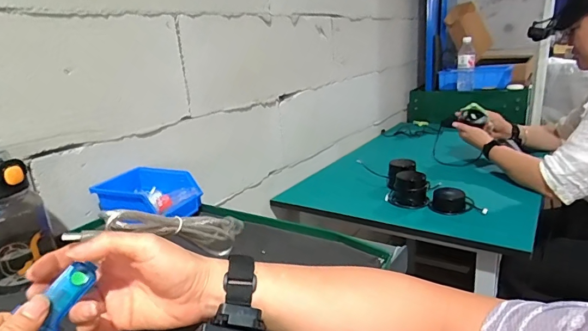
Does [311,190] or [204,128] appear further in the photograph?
[311,190]

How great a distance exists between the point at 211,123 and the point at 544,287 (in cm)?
101.4

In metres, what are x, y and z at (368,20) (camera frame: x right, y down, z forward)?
(0.283, -0.551, 1.477)

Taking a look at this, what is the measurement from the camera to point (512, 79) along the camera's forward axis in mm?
1773

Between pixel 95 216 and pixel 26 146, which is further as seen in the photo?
pixel 95 216

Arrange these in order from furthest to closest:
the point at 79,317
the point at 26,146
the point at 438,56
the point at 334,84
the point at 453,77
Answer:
1. the point at 438,56
2. the point at 453,77
3. the point at 334,84
4. the point at 26,146
5. the point at 79,317

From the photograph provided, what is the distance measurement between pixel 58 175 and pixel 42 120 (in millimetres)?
86

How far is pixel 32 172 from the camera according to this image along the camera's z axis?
1.893ft

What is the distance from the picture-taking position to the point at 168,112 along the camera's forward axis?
77.2cm

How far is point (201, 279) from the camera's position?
326 mm

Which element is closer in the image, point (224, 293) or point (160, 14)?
point (224, 293)

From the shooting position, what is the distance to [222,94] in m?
1.37

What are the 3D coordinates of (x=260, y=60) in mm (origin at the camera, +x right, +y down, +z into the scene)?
(-107, -338, 1258)

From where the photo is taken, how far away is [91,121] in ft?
2.13

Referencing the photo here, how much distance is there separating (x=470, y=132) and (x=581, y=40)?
33.8cm

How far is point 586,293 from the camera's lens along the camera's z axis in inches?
41.47

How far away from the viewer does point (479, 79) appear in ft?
5.50

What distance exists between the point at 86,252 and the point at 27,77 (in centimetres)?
40.3

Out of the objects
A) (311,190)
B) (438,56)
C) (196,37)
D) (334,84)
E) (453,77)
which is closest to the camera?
(311,190)

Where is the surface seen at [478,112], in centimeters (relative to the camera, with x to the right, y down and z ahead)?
(55.2, -15.8, 116.4)

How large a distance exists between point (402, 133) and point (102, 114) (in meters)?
1.22

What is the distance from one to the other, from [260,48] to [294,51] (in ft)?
0.35

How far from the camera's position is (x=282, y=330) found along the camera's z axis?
337 mm
